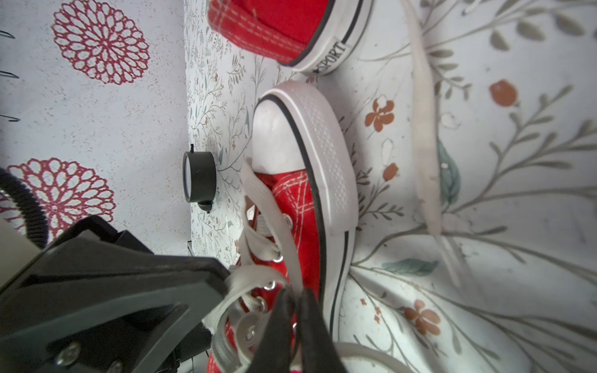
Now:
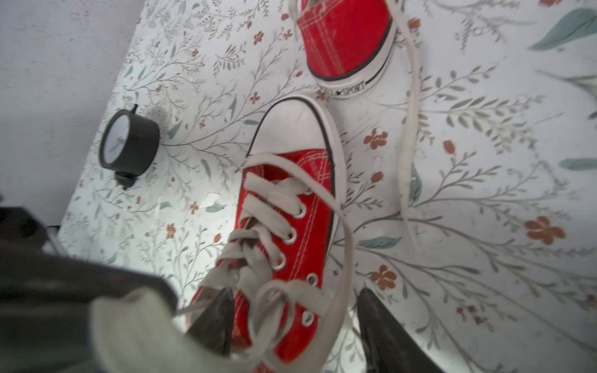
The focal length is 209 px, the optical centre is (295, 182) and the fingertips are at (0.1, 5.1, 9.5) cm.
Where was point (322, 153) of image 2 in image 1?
[298, 176]
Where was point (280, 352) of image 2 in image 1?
out of view
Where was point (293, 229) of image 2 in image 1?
[271, 274]
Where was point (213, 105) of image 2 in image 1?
[236, 124]
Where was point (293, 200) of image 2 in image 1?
[263, 244]
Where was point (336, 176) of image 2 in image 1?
[322, 201]
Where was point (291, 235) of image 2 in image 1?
[270, 281]
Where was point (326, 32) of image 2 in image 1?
[244, 18]
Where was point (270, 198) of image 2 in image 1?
[248, 240]
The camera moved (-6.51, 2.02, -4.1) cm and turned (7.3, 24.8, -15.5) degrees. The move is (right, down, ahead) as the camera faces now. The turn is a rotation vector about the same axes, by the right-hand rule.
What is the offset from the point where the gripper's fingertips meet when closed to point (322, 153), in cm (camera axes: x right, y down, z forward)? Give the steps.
Same point in image 1: (298, 176)
Lens distortion: small
Corrected for the turn = (298, 176) rotated by (-7.3, -24.8, 15.5) degrees = (201, 191)
Disparity in x = 201 - 322 = -121 px
Pixels from centre = 201 - 295 = -94 px
Depth = (focal length * move right - pixels from centre * move ahead) / disparity = (209 * (-6.51) - (-94) * (-4.1)) / (-121) = (-1360.59 - 385.4) / (-121) = -1745.99 / (-121) = 14.4 cm
Right of the camera = (x - centre x) * depth / focal length = (322 - 295) * 14.4 / 209 = 1.9 cm
Down from the camera = (y - centre y) * depth / focal length = (153 - 182) * 14.4 / 209 = -2.0 cm
Offset = (right, down, depth) - fingertips = (1.9, -2.0, 14.4) - (0.1, 5.1, 9.5) = (1.8, -7.1, 4.9) cm
Between the fingers? no
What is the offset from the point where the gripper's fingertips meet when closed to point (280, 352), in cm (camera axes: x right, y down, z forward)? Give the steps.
Same point in image 1: out of view, so can't triangulate
Depth ≈ 10.7 cm
Right of the camera ≈ -0.8 cm
Down from the camera ≈ 8.1 cm
Offset = (right, down, depth) - fingertips = (-0.8, 8.1, 10.7) - (0.1, 5.1, 9.5) = (-0.9, 3.0, 1.2) cm
Between the fingers? no
